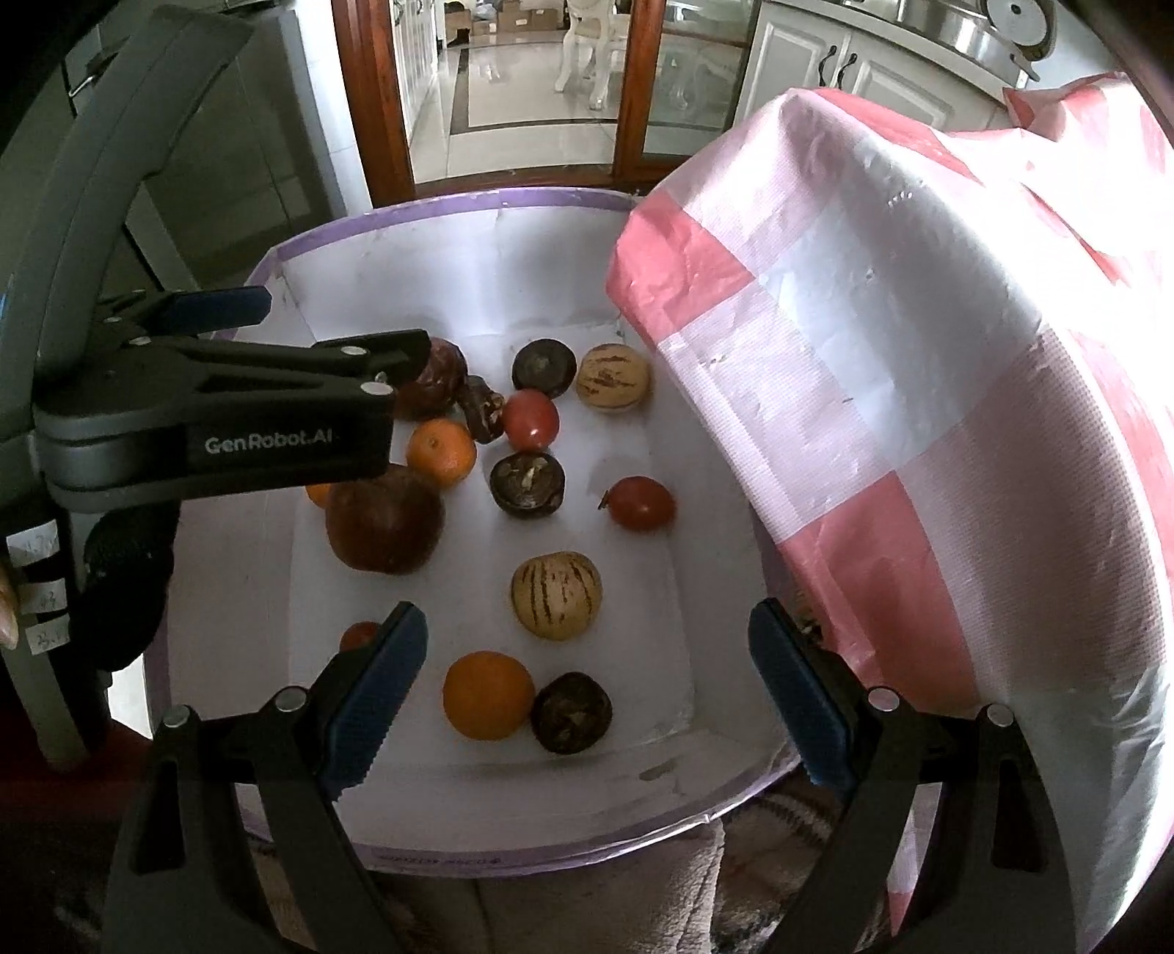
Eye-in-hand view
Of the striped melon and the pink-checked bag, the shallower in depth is the pink-checked bag.
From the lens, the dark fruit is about 8 inches away.
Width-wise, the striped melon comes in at 2 inches.
